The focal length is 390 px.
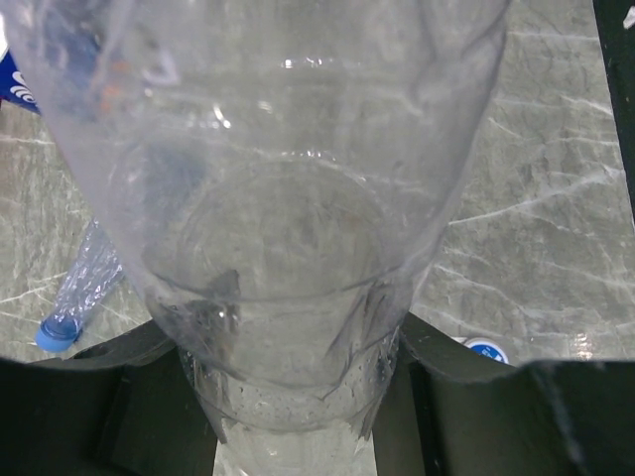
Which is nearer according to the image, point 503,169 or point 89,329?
point 503,169

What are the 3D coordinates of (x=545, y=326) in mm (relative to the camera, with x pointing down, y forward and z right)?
(55, 244, 145)

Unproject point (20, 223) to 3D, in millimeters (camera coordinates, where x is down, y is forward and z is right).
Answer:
(-20, 448, -345)

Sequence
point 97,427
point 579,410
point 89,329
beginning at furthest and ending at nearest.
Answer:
point 89,329 > point 97,427 > point 579,410

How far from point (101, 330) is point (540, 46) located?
0.44 m

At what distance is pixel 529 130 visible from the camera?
26.4 cm

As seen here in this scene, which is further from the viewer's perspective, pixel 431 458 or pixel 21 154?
pixel 21 154

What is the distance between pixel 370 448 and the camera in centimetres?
27.1

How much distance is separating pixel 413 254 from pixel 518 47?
0.544 ft

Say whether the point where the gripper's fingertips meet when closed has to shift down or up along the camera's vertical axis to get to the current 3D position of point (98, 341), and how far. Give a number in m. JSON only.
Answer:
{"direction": "down", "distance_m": 0.081}

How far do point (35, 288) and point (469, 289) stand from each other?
44.2cm

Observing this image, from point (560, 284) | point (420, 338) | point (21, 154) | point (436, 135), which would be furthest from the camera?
point (21, 154)

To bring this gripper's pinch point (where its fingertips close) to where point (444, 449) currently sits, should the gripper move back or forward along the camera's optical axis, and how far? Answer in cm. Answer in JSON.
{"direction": "back", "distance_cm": 9.0}

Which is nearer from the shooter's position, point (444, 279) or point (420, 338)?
point (420, 338)

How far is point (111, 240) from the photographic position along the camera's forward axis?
0.39 metres

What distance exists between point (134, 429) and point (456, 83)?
30.8 centimetres

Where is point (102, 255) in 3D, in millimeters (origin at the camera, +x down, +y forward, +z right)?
(15, 389, -215)

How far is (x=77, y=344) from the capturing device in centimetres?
38.6

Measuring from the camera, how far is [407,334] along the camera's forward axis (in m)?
0.09

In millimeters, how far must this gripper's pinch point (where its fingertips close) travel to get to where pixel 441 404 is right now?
100

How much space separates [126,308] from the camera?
0.37 metres

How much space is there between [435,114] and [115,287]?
332 mm

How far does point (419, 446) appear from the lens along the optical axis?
66 millimetres

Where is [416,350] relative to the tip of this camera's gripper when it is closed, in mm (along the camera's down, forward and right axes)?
(5, -69, 27)

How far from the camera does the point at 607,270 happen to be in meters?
0.24

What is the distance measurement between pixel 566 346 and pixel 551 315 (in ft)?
0.07

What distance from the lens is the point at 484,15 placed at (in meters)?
0.29
